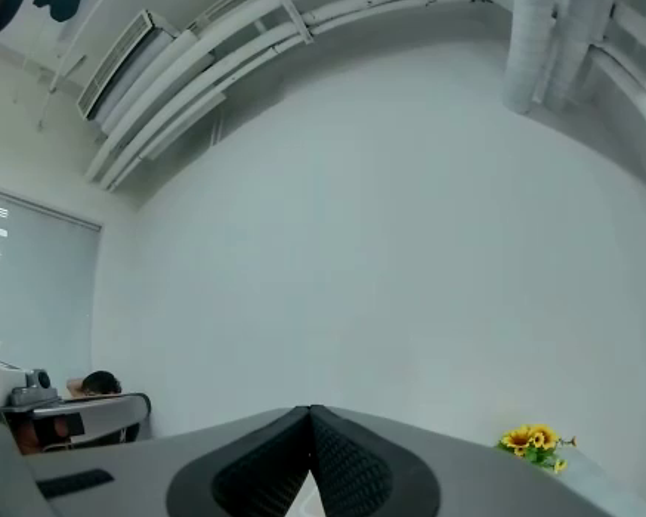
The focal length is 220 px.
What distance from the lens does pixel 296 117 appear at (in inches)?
43.96

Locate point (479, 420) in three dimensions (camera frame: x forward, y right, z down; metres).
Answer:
(0.482, 0.476, 0.457)

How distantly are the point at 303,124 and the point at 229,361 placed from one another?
118.9 cm

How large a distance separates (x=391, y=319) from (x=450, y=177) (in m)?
0.535

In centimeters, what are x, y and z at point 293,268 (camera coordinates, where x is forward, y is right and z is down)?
(86.3, -11.5, 3.6)

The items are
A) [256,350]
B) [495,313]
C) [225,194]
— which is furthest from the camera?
[225,194]

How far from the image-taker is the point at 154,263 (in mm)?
1294

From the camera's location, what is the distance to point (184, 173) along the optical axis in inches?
56.20

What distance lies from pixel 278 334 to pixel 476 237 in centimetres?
76.7

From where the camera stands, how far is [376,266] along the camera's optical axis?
74.3cm

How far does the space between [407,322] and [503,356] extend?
1.017ft

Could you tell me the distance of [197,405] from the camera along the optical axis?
845 mm

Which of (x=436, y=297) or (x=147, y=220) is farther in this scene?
(x=147, y=220)

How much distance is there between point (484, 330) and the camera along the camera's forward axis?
56.1 cm

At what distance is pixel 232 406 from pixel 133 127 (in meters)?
1.939

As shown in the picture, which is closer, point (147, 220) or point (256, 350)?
point (256, 350)

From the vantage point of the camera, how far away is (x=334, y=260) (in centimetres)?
80.6

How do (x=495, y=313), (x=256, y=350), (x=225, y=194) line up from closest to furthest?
(x=495, y=313)
(x=256, y=350)
(x=225, y=194)

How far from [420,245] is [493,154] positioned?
457 millimetres

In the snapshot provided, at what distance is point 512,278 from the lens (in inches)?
22.38

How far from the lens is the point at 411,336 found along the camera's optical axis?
0.635 m

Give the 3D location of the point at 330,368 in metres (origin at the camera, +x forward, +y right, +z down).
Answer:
(0.694, 0.028, 0.370)

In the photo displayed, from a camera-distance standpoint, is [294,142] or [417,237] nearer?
[417,237]
